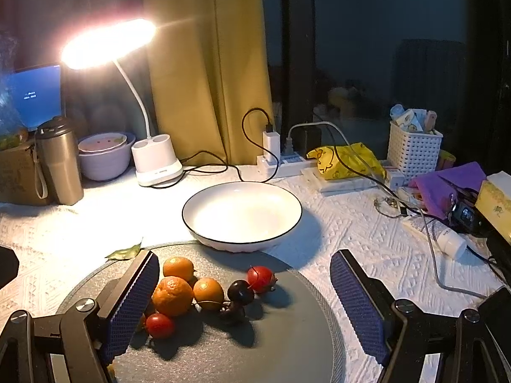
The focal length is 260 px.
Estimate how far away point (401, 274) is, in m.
0.275
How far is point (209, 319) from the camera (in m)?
0.241
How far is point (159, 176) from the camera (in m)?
0.524
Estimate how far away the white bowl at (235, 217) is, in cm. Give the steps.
Actual size ~ 17.2 cm
Edge pixels: (182, 217), (300, 217)
Size in pixels = 300 - 182 = 118 px
Distance = focal length * actual size / size in pixels = 260 * 17.2 / 118 = 37.9 cm
